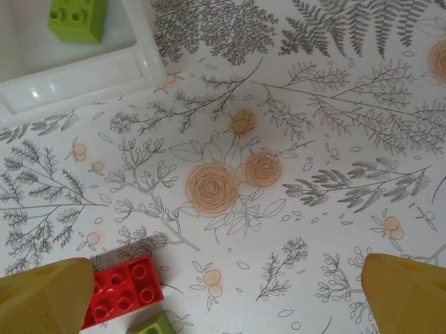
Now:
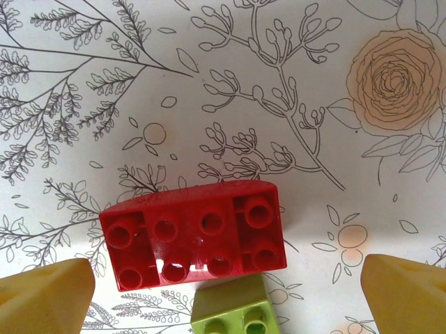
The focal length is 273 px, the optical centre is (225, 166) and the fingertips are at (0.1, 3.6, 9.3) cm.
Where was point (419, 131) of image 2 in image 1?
[231, 210]
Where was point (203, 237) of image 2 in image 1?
[113, 290]
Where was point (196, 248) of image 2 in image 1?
[110, 297]
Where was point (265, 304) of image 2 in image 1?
[156, 325]
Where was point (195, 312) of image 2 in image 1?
out of view
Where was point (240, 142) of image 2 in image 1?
[138, 235]
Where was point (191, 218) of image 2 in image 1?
[106, 281]
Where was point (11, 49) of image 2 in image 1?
[19, 209]
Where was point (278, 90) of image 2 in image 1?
[152, 204]
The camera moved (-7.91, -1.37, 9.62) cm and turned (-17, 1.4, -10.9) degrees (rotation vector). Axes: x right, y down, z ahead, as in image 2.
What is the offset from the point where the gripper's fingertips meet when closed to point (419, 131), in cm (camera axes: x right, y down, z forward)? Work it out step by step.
In image 1: (231, 210)
Lens distortion: small
Corrected for the turn = (231, 210) rotated by (17, -1.4, 10.9) degrees = (224, 129)
Shift in x = 224 - 419 = -195 px
Pixels from centre = 224 - 225 = -1 px
Depth = (focal length · move right - pixels from centre · move ahead) / shift = (273 · (-7.91) - (-1) · 9.62) / (-195) = (-2159.43 - (-9.62)) / (-195) = -2149.81 / (-195) = 11.0 cm
Right of the camera = (x - centre x) · depth / focal length = (419 - 225) · 11.0 / 273 = 7.8 cm
Down from the camera = (y - centre y) · depth / focal length = (131 - 166) · 11.0 / 273 = -1.4 cm
From the fingertips = (right, down, depth) - fingertips = (7.8, -1.4, 11.0) - (0.1, 3.6, 9.3) = (7.7, -5.0, 1.7) cm
Is that point where the fingertips would close? no
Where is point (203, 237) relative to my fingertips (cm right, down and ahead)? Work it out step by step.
In image 1: (113, 290)
Lens distortion: small
Corrected for the turn = (113, 290) rotated by (17, -1.4, 10.9) degrees = (101, 181)
Shift in x = 101 - 203 = -102 px
Pixels from centre = 101 - 225 = -124 px
Depth = (focal length · move right - pixels from centre · move ahead) / shift = (273 · (-7.91) - (-124) · 9.62) / (-102) = (-2159.43 - (-1192.88)) / (-102) = -966.55 / (-102) = 9.5 cm
Right of the camera = (x - centre x) · depth / focal length = (203 - 225) · 9.5 / 273 = -0.8 cm
Down from the camera = (y - centre y) · depth / focal length = (237 - 166) · 9.5 / 273 = 2.5 cm
From the fingertips = (right, down, depth) - fingertips = (-0.8, 2.5, 9.5) - (0.1, 3.6, 9.3) = (-0.9, -1.1, 0.2) cm
Is that point where the fingertips would close? maybe
